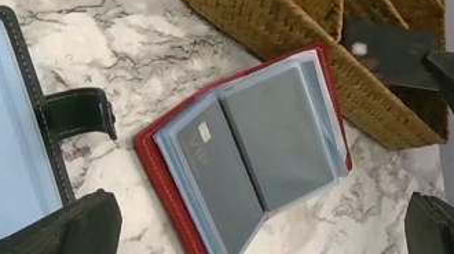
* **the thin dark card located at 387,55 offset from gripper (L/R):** 9.2 centimeters right
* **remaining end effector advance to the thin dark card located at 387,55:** 25.9 centimeters
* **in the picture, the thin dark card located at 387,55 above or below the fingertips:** above
